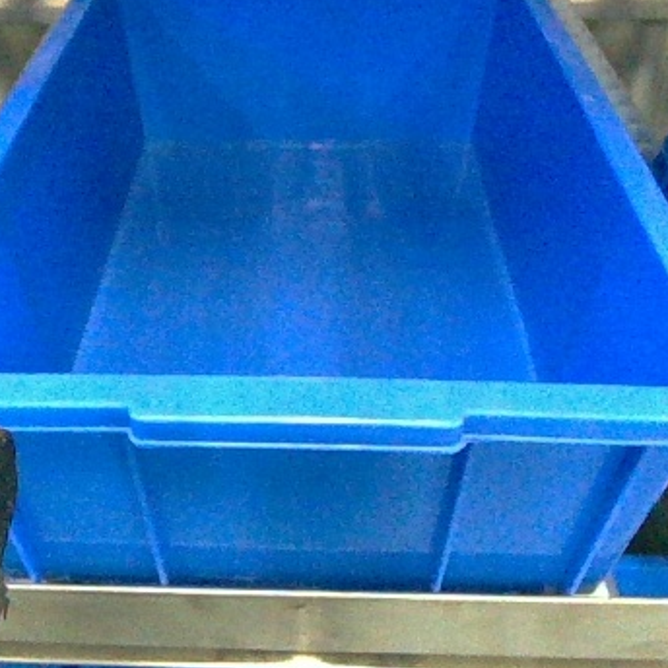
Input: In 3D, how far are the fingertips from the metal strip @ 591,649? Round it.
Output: 34 cm
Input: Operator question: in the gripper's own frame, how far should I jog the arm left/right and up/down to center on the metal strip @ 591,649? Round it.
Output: 14 cm right / 27 cm down
